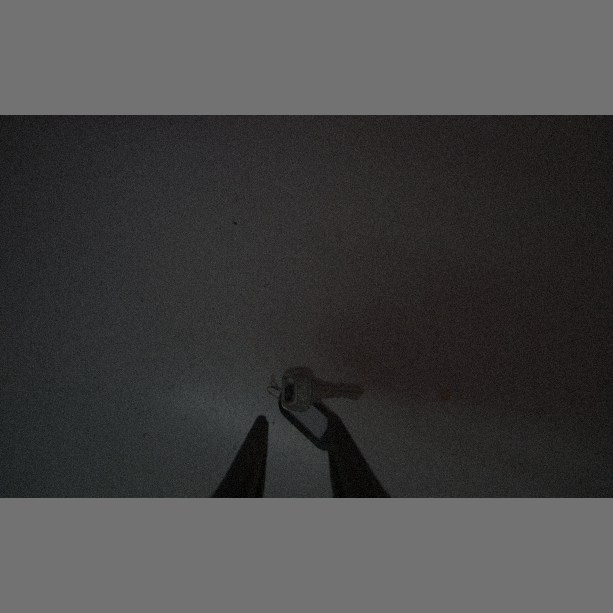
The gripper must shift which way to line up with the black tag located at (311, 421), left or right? Right
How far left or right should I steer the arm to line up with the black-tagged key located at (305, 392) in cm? 0.9 centimeters right
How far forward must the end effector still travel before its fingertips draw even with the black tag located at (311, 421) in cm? 3.5 centimeters
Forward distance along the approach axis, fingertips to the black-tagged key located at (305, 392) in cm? 4.3 centimeters
